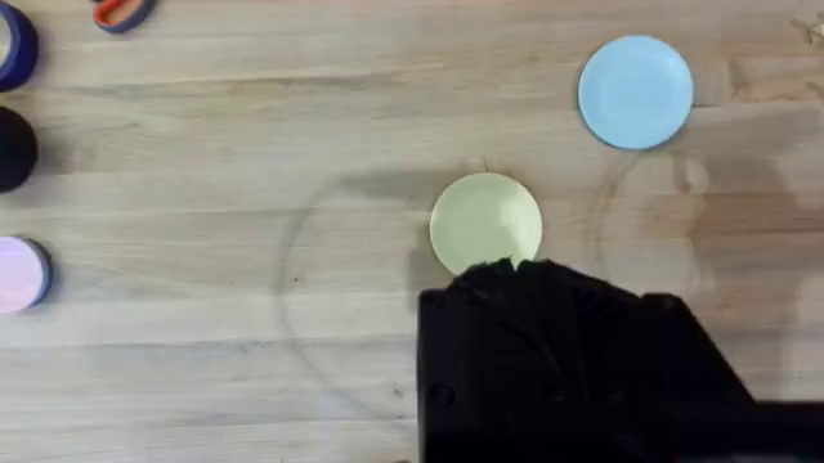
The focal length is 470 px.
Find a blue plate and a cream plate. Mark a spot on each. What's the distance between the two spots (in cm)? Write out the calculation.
Blue plate: pixel (635, 91), depth ≈ 47.9 cm
Cream plate: pixel (486, 221), depth ≈ 49.0 cm
Gap across the image ≈ 20.1 cm
Depth gap = 49.0 − 47.9 = 1.1 cm
Distance = √(gap across the image² + depth gap²) = √(20.1² + 1.1²) = 20.1 cm
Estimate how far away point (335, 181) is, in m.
0.492
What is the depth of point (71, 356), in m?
0.503
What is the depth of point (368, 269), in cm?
49.5
